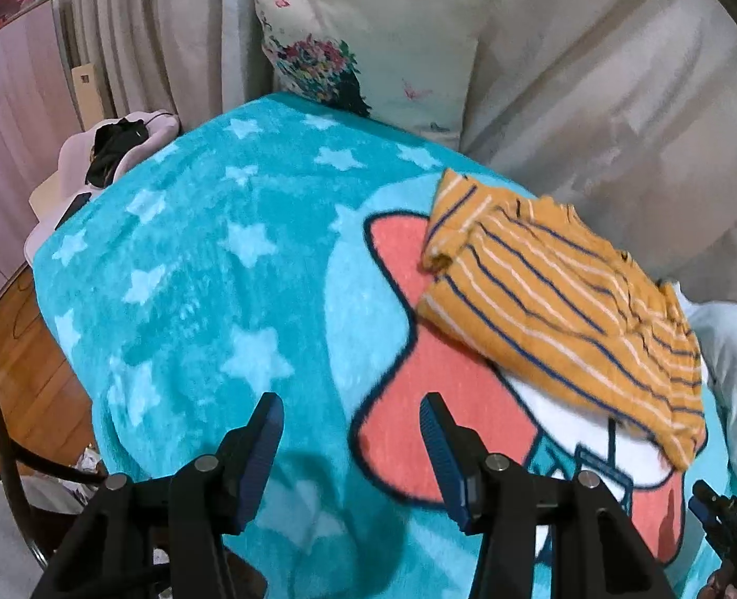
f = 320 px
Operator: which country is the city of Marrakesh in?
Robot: Marrakesh is in Morocco.
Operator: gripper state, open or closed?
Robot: Open
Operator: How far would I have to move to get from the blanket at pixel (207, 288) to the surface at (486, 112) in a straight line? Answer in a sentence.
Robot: The distance from the blanket at pixel (207, 288) to the surface at (486, 112) is 43.2 centimeters.
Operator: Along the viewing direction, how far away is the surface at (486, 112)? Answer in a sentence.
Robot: Measured from the camera, the surface at (486, 112) is 39.3 centimeters away.
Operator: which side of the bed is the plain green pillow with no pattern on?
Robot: The pillow at the back of the bed isn't plain green; it's pale with a printed flower design.
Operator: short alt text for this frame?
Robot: Robot grippers over a bed with folded clothing
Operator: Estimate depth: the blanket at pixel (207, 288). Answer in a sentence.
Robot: The camera sees the blanket at pixel (207, 288) at a depth of 24.5 centimeters.
